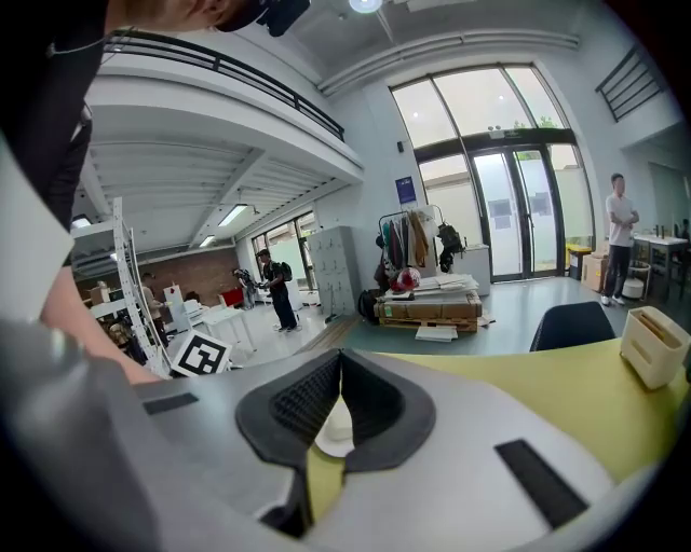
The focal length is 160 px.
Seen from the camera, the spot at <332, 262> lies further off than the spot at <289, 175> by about sixty-seven centimetres.
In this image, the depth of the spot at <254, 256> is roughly five hundred forty-four centimetres.
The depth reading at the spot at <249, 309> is five hundred sixteen centimetres.
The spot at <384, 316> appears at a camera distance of two hundred seven centimetres.
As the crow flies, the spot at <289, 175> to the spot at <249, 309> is four hundred sixty centimetres.
